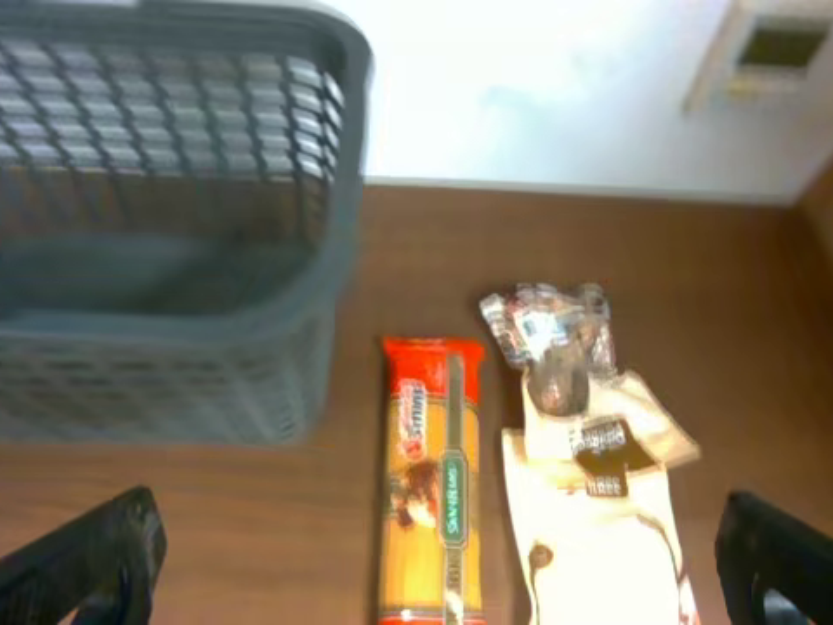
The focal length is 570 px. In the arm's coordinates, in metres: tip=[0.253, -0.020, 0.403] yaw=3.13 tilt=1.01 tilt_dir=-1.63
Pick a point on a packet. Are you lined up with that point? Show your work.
Packet: at (432, 535)
Where the gripper would land if it went straight down: below the image
Gap right in the image ≈ 0.026 m
Gap up in the image ≈ 0.076 m
Image right, in the arm's axes = (cos(yaw), sin(yaw)) = (cos(3.13), sin(3.13)) = (-1.000, 0.012)
Image up, in the arm's axes = (-sin(yaw), cos(yaw)) = (-0.012, -1.000)
Move = gap right × image right + gap up × image up = 0.026 × (-1.000, 0.012) + 0.076 × (-0.012, -1.000) = (-0.027, -0.076) m
Target = tip + move = (0.253, -0.020) + (-0.027, -0.076) = (0.226, -0.096) m
Length of the move = √((-0.027)² + (-0.076)²) = 0.081 m
Lined up (within 0.02 m)? 0.081 ≥ 0.02, so no
